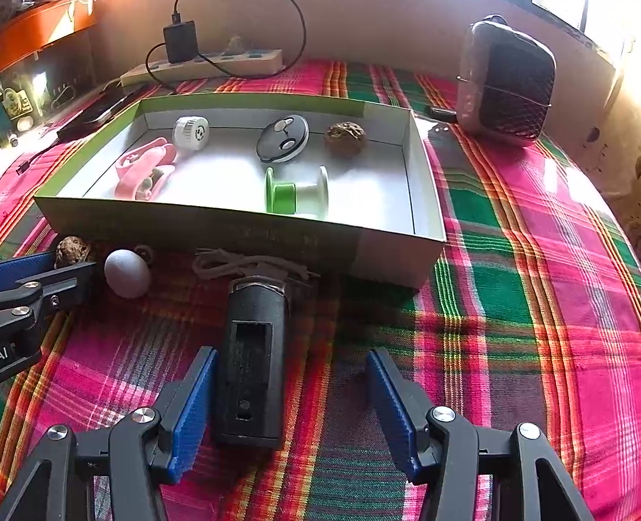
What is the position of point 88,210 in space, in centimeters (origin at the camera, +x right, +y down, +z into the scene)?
(-12.6, -3.0, 13.5)

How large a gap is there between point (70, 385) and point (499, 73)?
395mm

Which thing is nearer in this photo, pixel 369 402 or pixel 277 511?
pixel 277 511

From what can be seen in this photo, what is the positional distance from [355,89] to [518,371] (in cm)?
34.7

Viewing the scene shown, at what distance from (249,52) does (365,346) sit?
444 millimetres

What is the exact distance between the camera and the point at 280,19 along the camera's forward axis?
39.6 centimetres

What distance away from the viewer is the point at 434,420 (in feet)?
0.24

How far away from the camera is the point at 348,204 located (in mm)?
186

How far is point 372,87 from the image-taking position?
0.35 meters

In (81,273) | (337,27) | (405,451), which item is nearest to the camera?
(405,451)

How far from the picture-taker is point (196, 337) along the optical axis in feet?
0.41

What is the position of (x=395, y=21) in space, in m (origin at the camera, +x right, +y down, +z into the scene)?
(0.132, -0.388, 0.383)

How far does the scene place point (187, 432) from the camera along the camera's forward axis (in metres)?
0.07

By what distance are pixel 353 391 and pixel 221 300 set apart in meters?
0.07

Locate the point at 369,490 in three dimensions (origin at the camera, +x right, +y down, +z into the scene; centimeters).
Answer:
(2.0, 8.3, 9.0)

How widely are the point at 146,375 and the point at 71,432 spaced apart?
0.191ft

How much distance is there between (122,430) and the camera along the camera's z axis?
0.191 ft

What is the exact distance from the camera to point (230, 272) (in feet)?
0.46

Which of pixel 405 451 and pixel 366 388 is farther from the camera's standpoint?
pixel 366 388

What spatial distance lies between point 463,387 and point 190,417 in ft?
0.36

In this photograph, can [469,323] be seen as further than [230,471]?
Yes

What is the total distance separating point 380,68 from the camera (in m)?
0.44

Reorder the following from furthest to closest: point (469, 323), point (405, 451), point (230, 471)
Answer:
point (469, 323), point (230, 471), point (405, 451)
